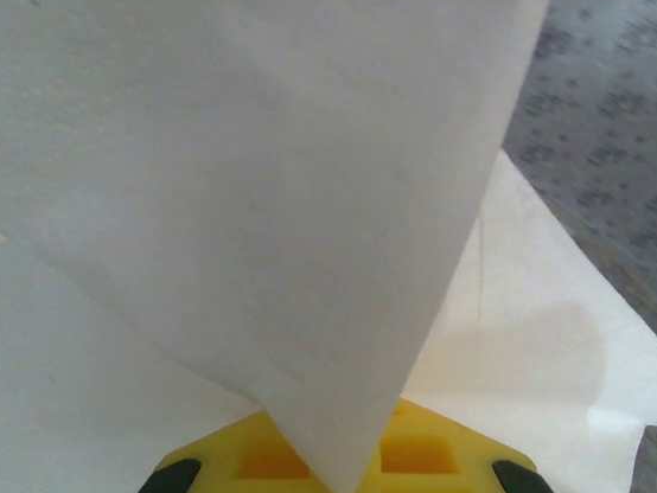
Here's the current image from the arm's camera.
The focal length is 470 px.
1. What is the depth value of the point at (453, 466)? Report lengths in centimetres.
Relative to the camera, the point at (453, 466) sits at a depth of 6.4 cm.
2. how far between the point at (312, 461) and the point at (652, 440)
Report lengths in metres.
Going straight from the point at (312, 461) to the point at (652, 440) covers 0.747 m.
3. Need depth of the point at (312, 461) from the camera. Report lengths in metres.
Seen from the camera, the point at (312, 461) lies at a depth of 0.067 m.
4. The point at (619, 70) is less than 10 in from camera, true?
no
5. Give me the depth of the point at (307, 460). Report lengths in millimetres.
The depth of the point at (307, 460) is 69 mm.
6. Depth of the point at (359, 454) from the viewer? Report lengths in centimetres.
Along the camera's viewing axis, the point at (359, 454) is 6.4 cm out.
